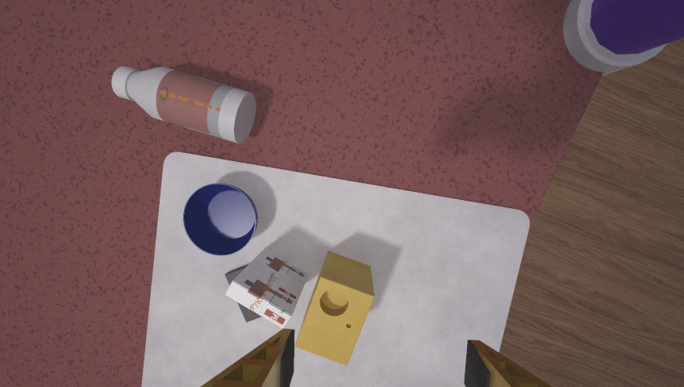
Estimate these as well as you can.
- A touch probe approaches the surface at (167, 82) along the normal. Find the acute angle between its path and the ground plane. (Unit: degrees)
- 65°
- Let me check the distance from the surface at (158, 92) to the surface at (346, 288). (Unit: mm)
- 240 mm
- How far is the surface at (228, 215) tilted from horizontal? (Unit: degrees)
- 0°
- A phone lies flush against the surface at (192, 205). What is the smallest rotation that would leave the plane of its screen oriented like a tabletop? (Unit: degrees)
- 78°
